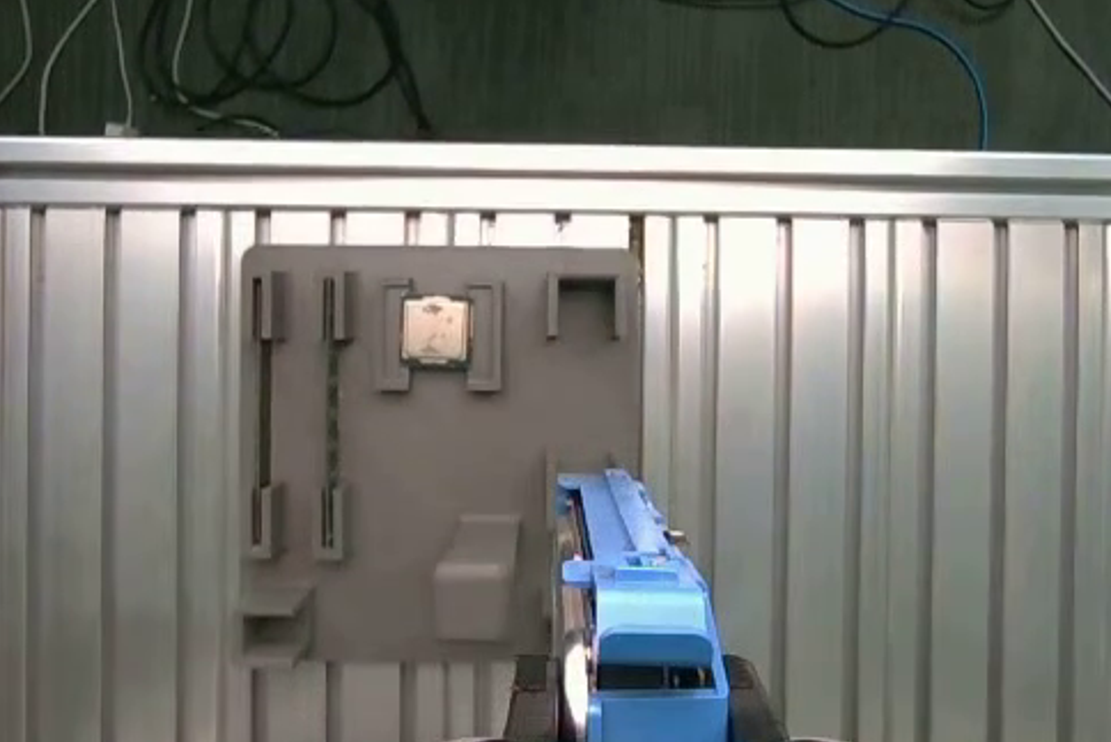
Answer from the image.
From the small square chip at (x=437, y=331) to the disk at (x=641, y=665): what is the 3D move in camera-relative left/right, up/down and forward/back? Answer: right: 8.4 cm, then down: 5.5 cm, then back: 32.5 cm
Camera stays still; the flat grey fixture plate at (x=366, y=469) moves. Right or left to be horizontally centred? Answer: right
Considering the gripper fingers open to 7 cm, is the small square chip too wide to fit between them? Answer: nope
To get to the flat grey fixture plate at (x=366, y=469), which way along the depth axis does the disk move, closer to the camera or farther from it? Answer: farther
